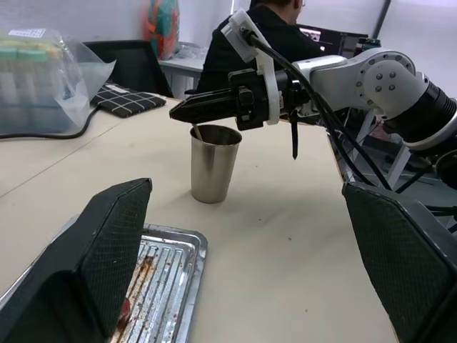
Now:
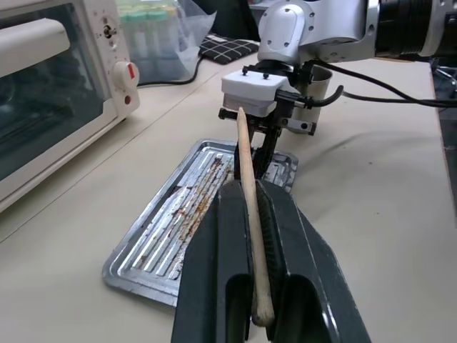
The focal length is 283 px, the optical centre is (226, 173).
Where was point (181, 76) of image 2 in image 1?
[64, 128]
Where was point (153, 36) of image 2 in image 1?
[27, 79]
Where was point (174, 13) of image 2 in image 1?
[57, 55]
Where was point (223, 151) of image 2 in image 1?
hidden
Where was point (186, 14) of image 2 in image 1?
[77, 59]
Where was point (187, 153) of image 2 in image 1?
[55, 236]
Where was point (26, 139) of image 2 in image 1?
out of view
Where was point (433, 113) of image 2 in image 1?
[338, 177]
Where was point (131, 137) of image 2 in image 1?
out of view
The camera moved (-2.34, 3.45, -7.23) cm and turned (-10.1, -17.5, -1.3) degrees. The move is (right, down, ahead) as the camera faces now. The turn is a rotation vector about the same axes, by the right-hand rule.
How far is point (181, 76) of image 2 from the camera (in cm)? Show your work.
Same point in image 1: (64, 128)
Lens distortion: small
Without the rotation = (64, 128) rotated by (10.1, 17.5, 1.3) degrees = (162, 80)
Disparity in x = 162 - 181 = -19 px
Pixels from centre = 162 - 226 = -64 px
Depth = (focal length · move right - pixels from centre · move ahead) / disparity = (283 · (-2.34) - (-64) · (-7.23)) / (-19) = (-662.22 - 462.72) / (-19) = -1124.94 / (-19) = 59.2 cm
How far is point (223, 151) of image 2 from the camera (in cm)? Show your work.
Same point in image 1: hidden, so can't triangulate
Depth ≈ 37.8 cm
